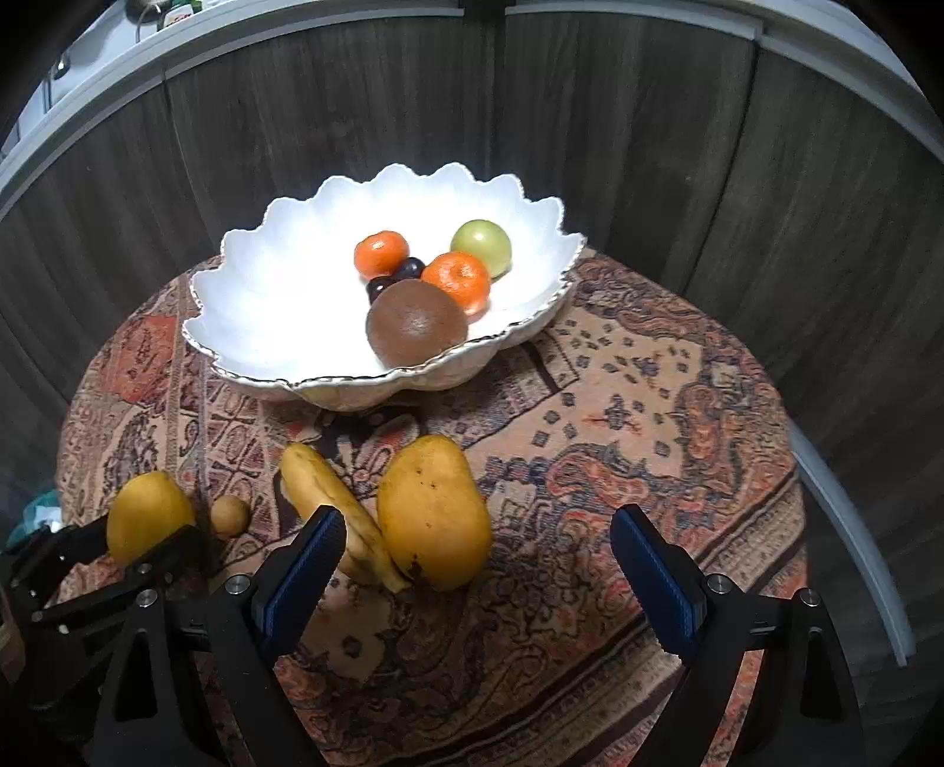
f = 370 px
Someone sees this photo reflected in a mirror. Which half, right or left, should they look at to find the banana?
Right.
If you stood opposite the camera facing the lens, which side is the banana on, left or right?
Right.
